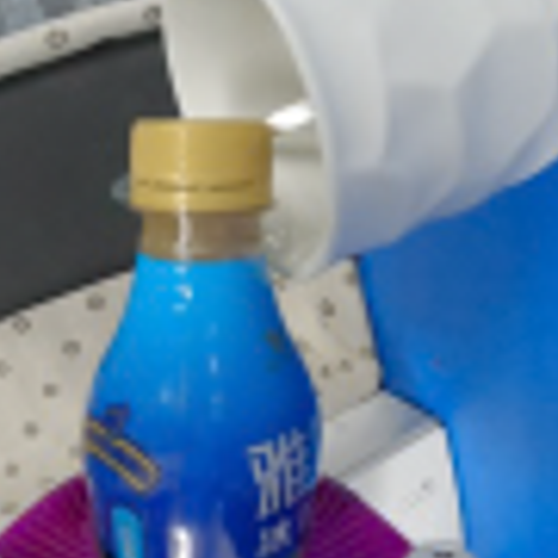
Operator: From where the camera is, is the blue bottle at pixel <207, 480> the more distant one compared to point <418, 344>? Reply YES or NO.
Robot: NO
